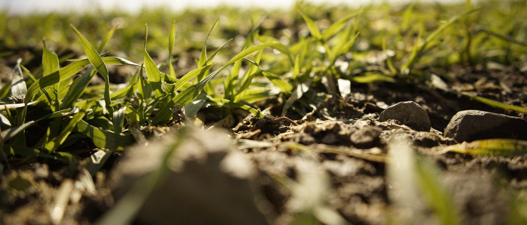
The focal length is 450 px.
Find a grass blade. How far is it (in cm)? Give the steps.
Pixel: (96, 64)
Edge pixels: (72, 24), (110, 108)
Apparent size = sqrt((110 - 72)**2 + (108 - 24)**2) = 92 px
True size ~ 6.3 cm
Distance = focal length * true size / apparent size = 450 * 6.3 / 92 = 30.8 cm
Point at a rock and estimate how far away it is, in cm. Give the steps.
Pixel: (408, 115)
Edge pixels: (382, 111), (429, 121)
Apparent size = sqrt((429 - 382)**2 + (121 - 111)**2) = 48 px
True size ~ 3.5 cm
Distance = focal length * true size / apparent size = 450 * 3.5 / 48 = 32.8 cm
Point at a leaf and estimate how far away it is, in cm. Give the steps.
Pixel: (199, 86)
Edge pixels: (152, 121), (275, 42)
Apparent size = sqrt((275 - 152)**2 + (121 - 42)**2) = 146 px
True size ~ 10.5 cm
Distance = focal length * true size / apparent size = 450 * 10.5 / 146 = 32.4 cm
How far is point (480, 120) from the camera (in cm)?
31.0
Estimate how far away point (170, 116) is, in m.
0.312
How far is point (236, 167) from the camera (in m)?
0.207
